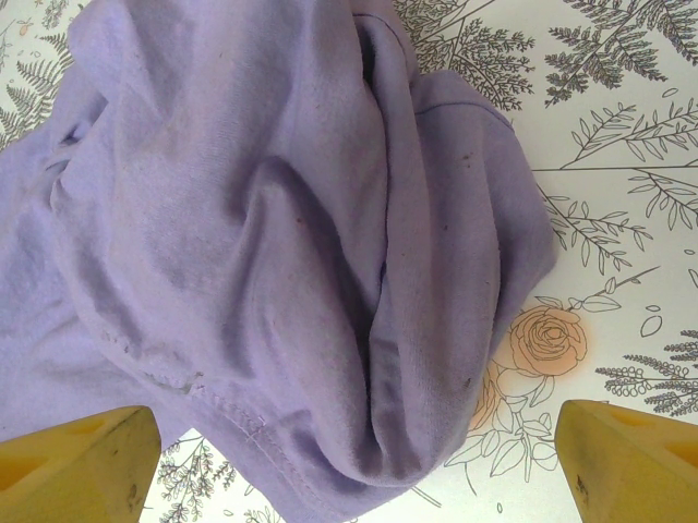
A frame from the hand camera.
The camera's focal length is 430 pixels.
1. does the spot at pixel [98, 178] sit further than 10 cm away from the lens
yes
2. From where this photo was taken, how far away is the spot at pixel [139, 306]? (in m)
Depth: 0.203 m.
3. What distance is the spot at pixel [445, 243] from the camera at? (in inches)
I'd say 6.0 in.
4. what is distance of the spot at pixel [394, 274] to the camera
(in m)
I'd estimate 0.149 m.
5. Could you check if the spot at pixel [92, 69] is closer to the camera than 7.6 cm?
no
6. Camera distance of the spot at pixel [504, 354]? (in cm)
16.4 cm or so.
